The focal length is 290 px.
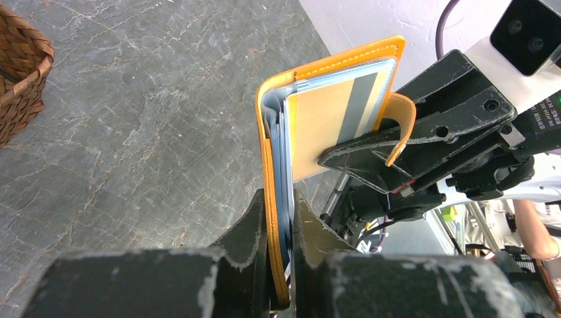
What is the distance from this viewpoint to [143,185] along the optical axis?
27.4 cm

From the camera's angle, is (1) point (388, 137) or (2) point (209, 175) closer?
(1) point (388, 137)

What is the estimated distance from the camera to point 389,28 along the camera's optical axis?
0.613 m

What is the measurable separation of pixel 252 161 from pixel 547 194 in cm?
43.0

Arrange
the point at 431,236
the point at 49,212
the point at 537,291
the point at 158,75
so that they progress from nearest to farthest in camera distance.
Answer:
the point at 49,212 → the point at 158,75 → the point at 431,236 → the point at 537,291

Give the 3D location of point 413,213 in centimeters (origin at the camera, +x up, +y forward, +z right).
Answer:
(-8.1, 42.7, 19.2)

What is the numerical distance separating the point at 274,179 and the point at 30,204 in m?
0.217

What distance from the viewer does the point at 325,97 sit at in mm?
137

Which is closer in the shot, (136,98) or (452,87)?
(452,87)

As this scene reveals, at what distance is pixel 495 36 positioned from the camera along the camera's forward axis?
0.644 ft

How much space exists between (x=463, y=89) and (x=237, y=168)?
256mm

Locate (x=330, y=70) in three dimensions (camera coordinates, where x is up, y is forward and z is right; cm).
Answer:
(4.0, 12.8, 2.0)

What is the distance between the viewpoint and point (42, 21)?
9.97 inches

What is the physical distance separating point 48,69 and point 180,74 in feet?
0.570

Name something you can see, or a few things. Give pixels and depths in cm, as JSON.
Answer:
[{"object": "beige credit card", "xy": [324, 122], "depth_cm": 15.4}]

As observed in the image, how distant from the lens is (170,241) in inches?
10.91

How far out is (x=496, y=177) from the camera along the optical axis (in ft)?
0.947

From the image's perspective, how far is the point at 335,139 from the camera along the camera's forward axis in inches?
6.88
